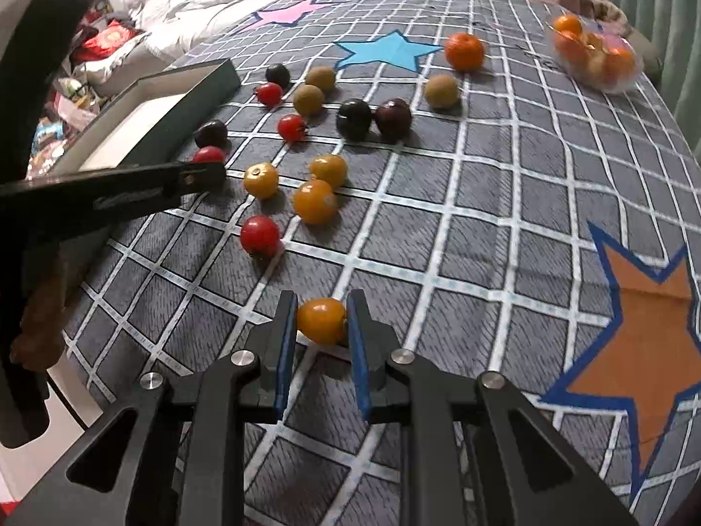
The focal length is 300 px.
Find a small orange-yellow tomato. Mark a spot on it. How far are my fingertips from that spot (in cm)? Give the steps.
Where the fingertips would meet: at (322, 308), depth: about 12.9 cm
Small orange-yellow tomato: at (321, 320), depth: about 11.1 cm
Ahead = object depth - fingertip depth = 11.1 - 12.9 = -1.8 cm
Right of the fingertips: about 0.0 cm
Down from the fingertips: about 0.0 cm
Straight-line distance = sqrt(ahead^2 + right^2 + down^2) = sqrt((-1.8)^2 + 0.0^2 + 0.0^2) = 1.8 cm
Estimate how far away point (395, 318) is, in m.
0.124
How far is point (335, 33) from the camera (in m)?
0.342
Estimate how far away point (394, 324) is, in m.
0.123
